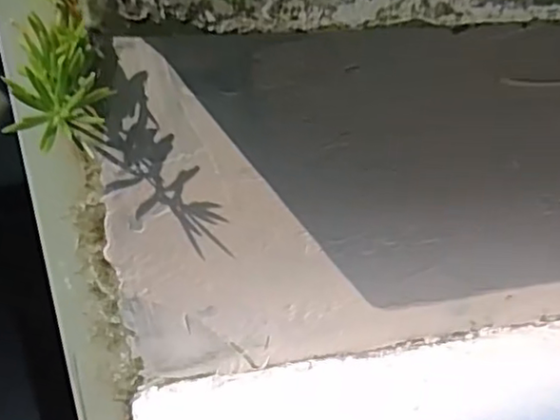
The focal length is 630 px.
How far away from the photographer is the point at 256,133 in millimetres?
283

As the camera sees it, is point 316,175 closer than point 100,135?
No

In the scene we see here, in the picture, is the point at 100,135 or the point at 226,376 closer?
the point at 100,135

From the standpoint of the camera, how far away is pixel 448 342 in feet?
1.224

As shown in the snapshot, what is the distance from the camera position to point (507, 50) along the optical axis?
301mm

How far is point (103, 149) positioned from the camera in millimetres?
265

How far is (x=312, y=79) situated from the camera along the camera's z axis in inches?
11.02

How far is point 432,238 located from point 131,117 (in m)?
0.166

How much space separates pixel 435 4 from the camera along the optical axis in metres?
0.177

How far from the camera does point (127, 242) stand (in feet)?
0.941

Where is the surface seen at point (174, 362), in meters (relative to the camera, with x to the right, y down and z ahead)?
(-0.056, 0.081, 0.326)

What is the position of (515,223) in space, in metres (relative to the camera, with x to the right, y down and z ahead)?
(0.132, 0.009, 0.348)

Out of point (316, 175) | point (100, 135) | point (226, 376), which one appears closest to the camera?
point (100, 135)

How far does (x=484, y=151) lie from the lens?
1.055 ft

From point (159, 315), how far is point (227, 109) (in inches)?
4.22

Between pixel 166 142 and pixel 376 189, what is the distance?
0.106 m

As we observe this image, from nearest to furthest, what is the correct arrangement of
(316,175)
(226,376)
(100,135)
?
(100,135), (316,175), (226,376)

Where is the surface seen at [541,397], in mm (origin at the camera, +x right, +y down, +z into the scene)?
(145, 104, 330)

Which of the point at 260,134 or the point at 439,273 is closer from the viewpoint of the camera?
the point at 260,134

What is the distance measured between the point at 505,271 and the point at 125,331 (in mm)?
218

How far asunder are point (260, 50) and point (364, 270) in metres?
0.128

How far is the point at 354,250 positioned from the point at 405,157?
0.054m

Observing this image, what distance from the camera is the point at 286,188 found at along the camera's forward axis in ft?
0.982
